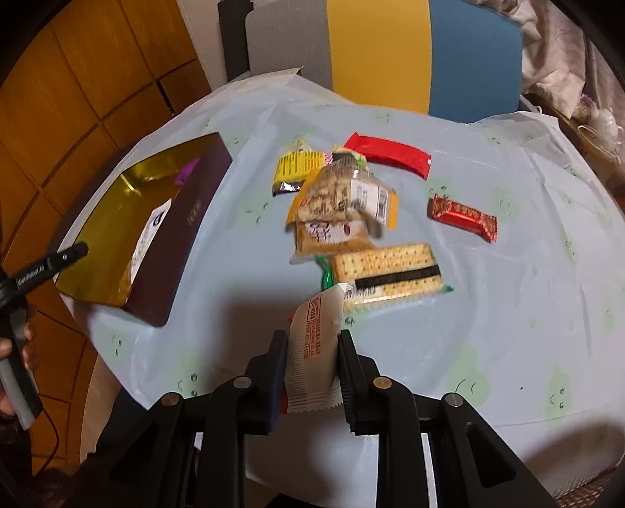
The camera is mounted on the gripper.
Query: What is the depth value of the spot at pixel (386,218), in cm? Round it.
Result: 19cm
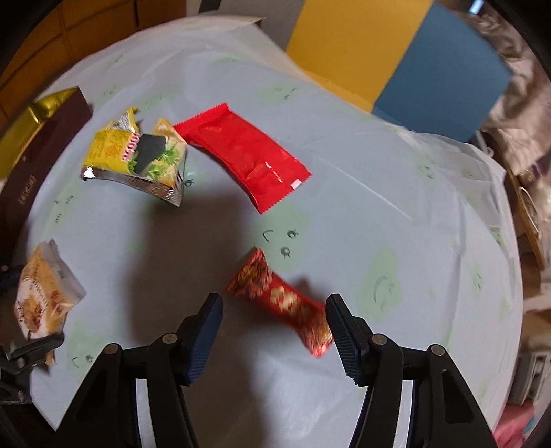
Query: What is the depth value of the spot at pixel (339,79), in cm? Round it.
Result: 55cm
